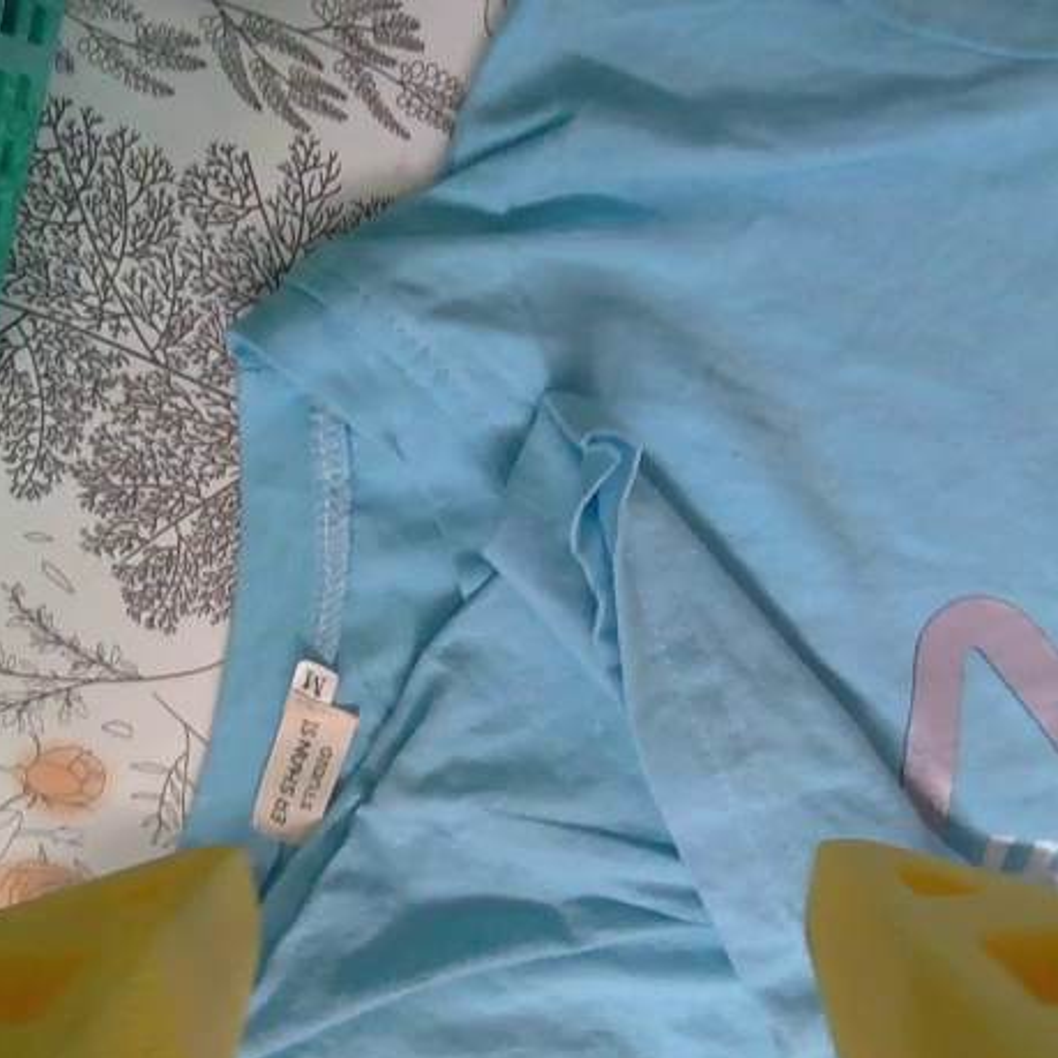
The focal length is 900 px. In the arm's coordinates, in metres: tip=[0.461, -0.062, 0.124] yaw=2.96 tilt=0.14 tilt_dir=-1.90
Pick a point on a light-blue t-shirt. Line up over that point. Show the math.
Light-blue t-shirt: pixel (745, 471)
Going straight down, the gripper lands at: (516, 570)
Gap right in the image ≈ 0.048 m
Gap up in the image ≈ 0.019 m
Image right, in the arm's axes = (cos(yaw), sin(yaw)) = (cos(2.96), sin(2.96)) = (-0.984, 0.181)
Image up, in the arm's axes = (-sin(yaw), cos(yaw)) = (-0.181, -0.984)
Move = gap right × image right + gap up × image up = 0.048 × (-0.984, 0.181) + 0.019 × (-0.181, -0.984) = (-0.051, -0.010) m
New position = tip + move = (0.461, -0.062) + (-0.051, -0.010) = (0.410, -0.072) m
Distance to move = √((-0.051)² + (-0.010)²) = 0.052 m
Lined up before the move (within 0.02 m)? 0.052 ≥ 0.02, so no
